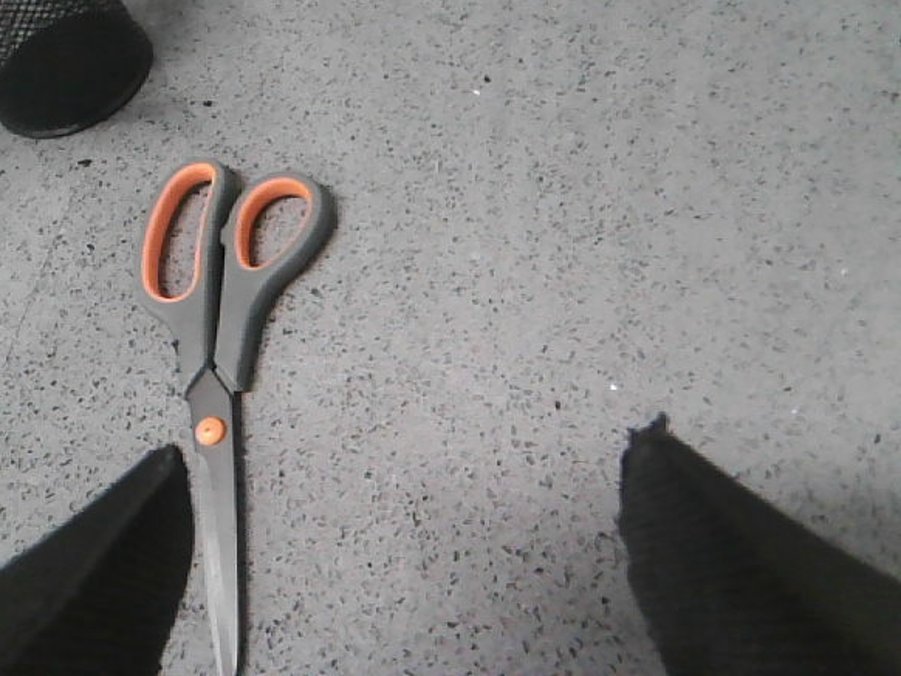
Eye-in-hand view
- Along the approach direction, how far is the orange pivot screw past the fingertips? In millimeters, please. Answer in a sentence.
- The forward distance from the fingertips along the tool axis to the orange pivot screw is 132mm.
- Must the end effector translate rightward to align with the orange pivot screw? Reply YES or NO.
- NO
